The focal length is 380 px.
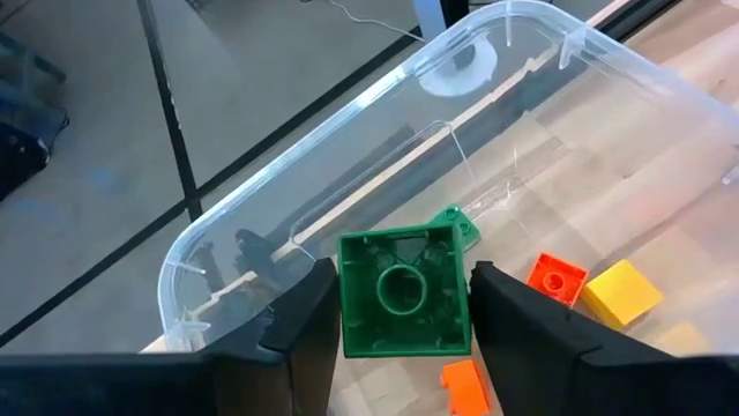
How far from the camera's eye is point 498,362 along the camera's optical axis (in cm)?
8.6

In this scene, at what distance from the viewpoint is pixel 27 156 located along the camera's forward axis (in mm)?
2183

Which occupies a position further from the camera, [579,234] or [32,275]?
[32,275]

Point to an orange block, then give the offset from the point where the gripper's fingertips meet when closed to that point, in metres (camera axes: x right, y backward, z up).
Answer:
[555, 279], offset (0.112, -0.138, -0.026)

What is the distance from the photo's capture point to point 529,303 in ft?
0.252

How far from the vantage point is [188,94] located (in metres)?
2.022

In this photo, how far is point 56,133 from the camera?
7.888ft

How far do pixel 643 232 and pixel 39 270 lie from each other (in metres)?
2.511

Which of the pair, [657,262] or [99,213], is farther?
[99,213]

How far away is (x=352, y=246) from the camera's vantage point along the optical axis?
0.102m

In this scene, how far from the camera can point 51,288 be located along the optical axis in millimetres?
1801

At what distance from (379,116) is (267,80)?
5.823 ft

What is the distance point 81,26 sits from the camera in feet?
9.425

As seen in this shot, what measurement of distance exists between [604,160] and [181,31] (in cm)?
268.0

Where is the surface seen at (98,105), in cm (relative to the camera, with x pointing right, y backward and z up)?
(-172.1, -232.3, 66.4)

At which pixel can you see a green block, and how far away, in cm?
(403, 292), 9.9 cm

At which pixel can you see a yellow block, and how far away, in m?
(620, 290), 0.225 m

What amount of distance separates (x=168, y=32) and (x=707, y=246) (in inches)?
113.08

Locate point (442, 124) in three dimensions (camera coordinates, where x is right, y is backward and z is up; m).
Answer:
(0.046, -0.247, 0.058)

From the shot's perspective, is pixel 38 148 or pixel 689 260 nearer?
pixel 689 260
